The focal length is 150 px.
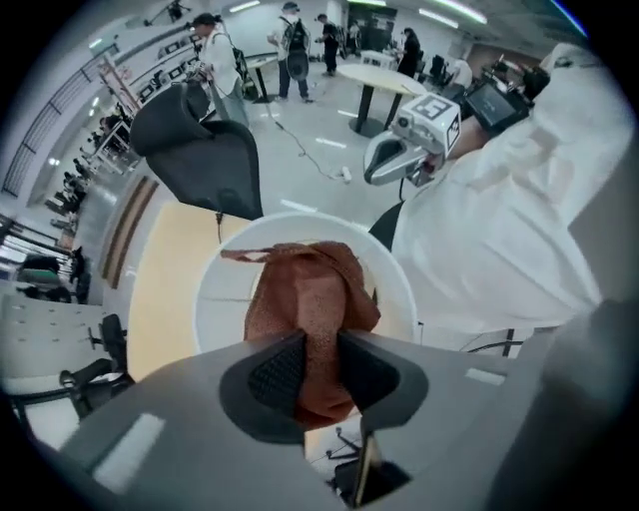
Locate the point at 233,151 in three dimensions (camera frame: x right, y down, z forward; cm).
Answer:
(-26.1, -32.2, 37.3)

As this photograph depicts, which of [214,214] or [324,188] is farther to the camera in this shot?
[324,188]

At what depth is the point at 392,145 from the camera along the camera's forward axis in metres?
0.21

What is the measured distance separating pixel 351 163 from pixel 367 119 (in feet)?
3.43

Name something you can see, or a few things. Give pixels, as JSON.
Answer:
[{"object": "white lampshade", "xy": [212, 298]}, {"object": "rust-brown cloth", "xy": [310, 294]}]

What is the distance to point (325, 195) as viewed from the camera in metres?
1.34

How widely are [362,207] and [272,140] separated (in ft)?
4.62

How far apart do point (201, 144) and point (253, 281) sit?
0.48 m

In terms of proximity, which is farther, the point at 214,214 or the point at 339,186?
the point at 339,186

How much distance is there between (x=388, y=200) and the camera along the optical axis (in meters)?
1.32

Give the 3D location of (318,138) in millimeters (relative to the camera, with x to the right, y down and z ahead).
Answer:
(-1, -1412, 1544)

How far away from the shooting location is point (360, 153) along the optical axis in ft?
4.83

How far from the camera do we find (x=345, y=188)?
1357mm

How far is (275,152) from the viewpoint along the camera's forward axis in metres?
1.50

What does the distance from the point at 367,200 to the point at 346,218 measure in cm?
28.7

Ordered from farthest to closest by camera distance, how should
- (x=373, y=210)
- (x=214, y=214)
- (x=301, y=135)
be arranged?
(x=301, y=135) → (x=373, y=210) → (x=214, y=214)

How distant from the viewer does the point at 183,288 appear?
1.393ft

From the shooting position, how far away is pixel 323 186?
136.7 cm
